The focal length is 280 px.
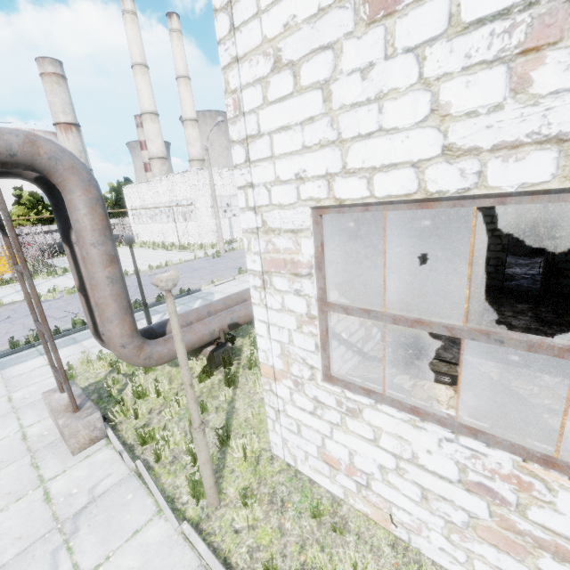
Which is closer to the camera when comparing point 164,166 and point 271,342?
point 271,342

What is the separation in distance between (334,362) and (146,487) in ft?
11.9

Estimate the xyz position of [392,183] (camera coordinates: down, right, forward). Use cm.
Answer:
(-85, 90, 238)

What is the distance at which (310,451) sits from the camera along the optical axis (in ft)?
13.4

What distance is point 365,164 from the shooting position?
248 centimetres

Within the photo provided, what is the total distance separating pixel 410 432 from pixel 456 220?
9.48 metres

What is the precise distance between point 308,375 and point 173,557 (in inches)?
107

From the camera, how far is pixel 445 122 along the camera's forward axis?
6.68 feet

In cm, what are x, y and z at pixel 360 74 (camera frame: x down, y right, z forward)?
(-171, 61, 231)

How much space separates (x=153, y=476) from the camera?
14.9ft

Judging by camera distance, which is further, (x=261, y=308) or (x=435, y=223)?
(x=435, y=223)

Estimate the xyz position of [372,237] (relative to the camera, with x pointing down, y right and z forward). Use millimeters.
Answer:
(-1023, 1883, 6117)

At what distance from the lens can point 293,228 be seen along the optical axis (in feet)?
10.5

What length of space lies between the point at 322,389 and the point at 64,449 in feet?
16.8

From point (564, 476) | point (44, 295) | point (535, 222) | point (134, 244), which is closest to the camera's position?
point (564, 476)

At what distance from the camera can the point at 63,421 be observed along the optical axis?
5.07 meters

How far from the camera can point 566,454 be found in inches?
92.4

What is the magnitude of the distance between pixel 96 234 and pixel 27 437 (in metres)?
4.34

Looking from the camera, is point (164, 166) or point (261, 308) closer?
point (261, 308)

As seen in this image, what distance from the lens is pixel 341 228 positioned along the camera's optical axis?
508 centimetres

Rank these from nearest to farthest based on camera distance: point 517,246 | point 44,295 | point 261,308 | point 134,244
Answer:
point 261,308
point 517,246
point 44,295
point 134,244

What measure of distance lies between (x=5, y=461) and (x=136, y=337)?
117 inches

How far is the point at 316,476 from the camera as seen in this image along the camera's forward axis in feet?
13.7
